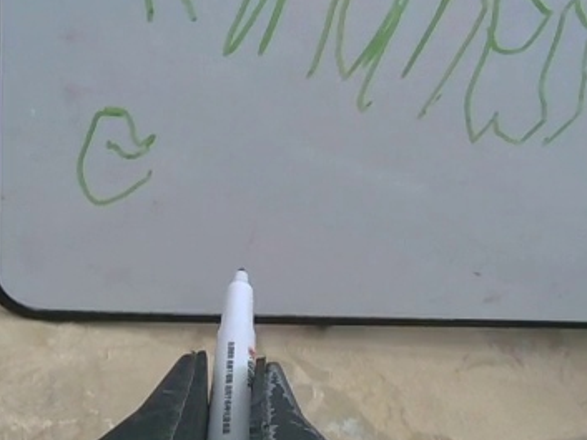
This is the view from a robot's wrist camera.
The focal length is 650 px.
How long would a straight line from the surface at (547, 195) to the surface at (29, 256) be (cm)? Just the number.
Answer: 24.3
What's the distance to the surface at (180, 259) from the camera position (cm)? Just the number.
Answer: 28.6
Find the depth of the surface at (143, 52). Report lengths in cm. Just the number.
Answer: 22.6
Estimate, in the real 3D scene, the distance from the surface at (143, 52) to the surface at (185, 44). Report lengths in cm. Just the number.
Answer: 1.5
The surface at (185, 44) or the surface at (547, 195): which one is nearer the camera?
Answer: surface at (185, 44)
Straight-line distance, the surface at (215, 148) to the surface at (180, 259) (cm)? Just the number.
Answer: 5.8
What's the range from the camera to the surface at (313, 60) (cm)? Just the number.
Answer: 24.6
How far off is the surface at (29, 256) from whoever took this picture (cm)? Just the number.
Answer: 26.1
